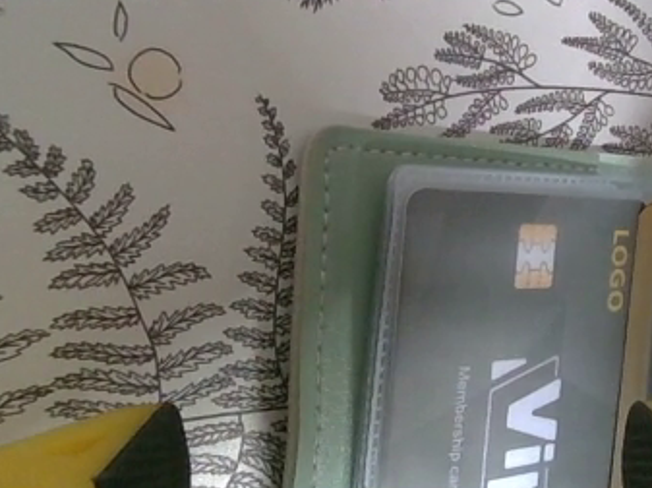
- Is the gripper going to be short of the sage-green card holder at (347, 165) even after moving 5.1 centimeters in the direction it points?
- no
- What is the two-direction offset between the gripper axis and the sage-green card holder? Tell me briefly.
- About 0.8 centimeters to the left and 2.1 centimeters up.
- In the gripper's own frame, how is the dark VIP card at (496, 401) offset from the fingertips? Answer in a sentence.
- Using the gripper's own axes, the move from the fingertips to the dark VIP card at (496, 401) is 1.6 centimeters to the right, 2.1 centimeters down and 2.9 centimeters forward.
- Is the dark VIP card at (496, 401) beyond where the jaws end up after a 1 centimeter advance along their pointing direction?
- yes
